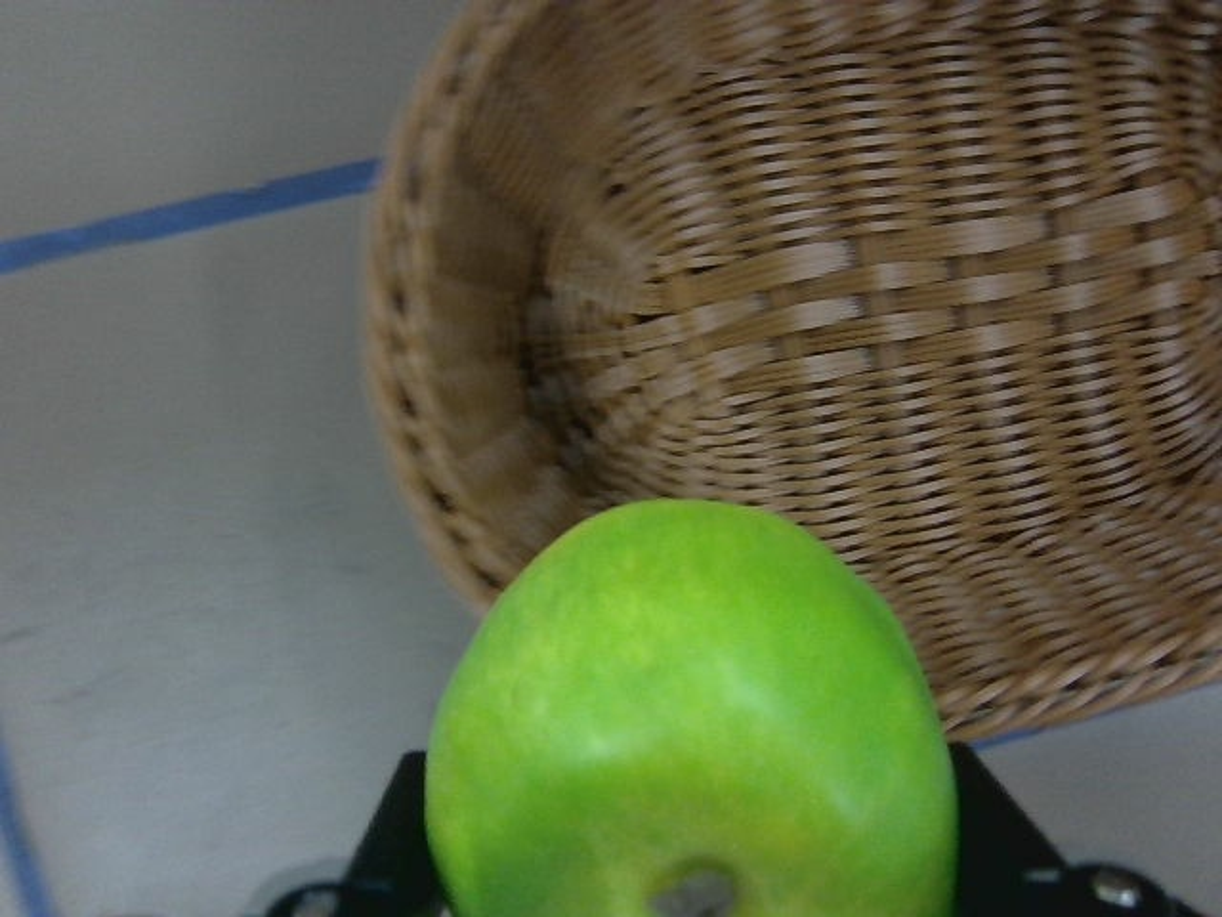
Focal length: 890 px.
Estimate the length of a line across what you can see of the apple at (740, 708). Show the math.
True size ≈ 6.8 cm
Opposite edges: (438, 708), (934, 708)
Apparent size = 934 − 438 = 496 px
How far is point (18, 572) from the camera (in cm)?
28.8
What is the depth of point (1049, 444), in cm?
30.0
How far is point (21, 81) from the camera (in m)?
0.275
